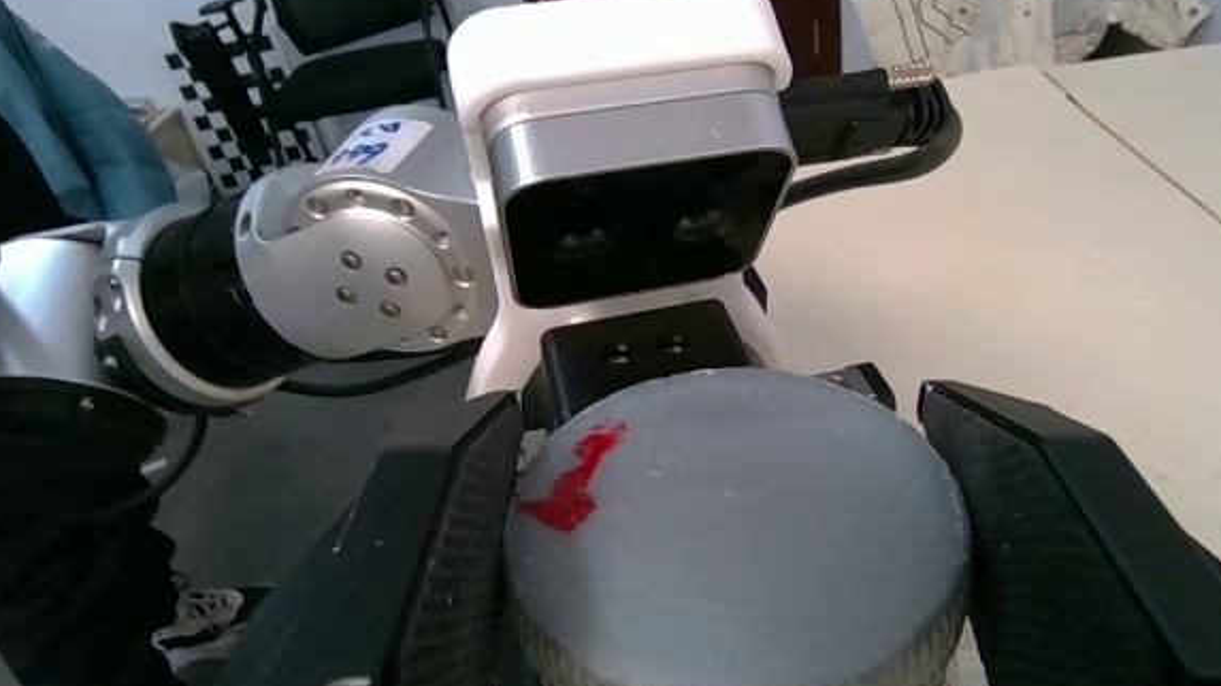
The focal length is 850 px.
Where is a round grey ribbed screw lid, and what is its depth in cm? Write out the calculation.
Location: (738, 544)
Edge pixels: (510, 566), (966, 566)
Size in the image = 966 − 510 = 456 px
Physical size ≈ 4.4 cm
Depth = focal length × physical size / size in the image = 850 × 4.4 / 456 = 8.2 cm
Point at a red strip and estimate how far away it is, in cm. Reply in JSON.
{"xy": [567, 508], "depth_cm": 8.8}
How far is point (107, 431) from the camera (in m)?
0.26
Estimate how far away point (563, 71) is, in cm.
11.9
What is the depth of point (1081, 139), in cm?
57.1
